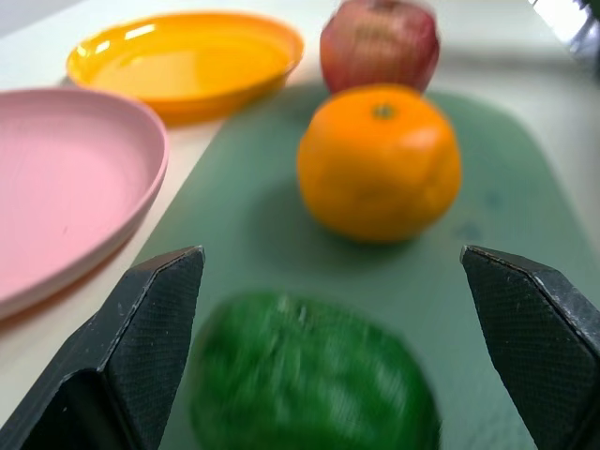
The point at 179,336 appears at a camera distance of 3.4 inches.
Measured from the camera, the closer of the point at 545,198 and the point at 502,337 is the point at 502,337.
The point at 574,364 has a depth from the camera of 2.4 inches.
